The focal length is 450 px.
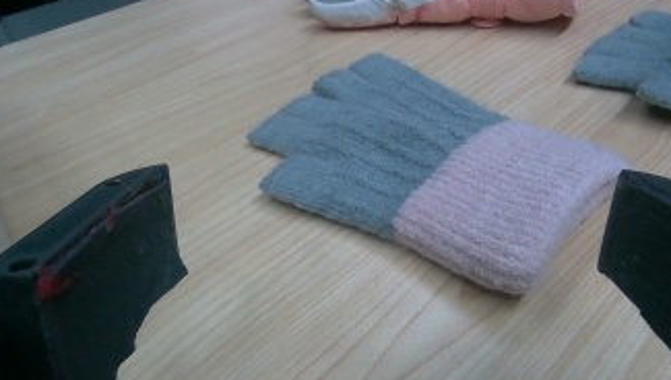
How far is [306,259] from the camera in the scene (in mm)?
171

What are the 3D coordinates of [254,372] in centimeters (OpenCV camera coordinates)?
(-2.4, 5.6, 14.0)

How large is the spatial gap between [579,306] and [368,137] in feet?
0.356

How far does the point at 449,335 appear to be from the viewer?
0.459 ft

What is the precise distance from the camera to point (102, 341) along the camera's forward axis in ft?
0.234

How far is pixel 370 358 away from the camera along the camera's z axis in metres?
0.138

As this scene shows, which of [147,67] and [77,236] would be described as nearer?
[77,236]

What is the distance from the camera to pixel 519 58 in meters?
0.267

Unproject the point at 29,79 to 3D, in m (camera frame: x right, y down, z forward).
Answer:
(-0.237, -0.086, 0.349)

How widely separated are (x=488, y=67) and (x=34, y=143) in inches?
10.82

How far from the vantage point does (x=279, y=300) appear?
159 millimetres

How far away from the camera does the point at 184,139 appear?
0.816 feet

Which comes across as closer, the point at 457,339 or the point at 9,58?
the point at 457,339

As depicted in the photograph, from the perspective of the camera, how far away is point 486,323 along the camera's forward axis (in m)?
0.141

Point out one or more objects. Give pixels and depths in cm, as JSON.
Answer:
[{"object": "grey-and-pink knit gloves", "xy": [436, 170], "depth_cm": 17.9}]

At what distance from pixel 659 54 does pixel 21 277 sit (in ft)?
0.947

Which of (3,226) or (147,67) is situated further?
(147,67)

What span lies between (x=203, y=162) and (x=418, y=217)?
0.393 ft
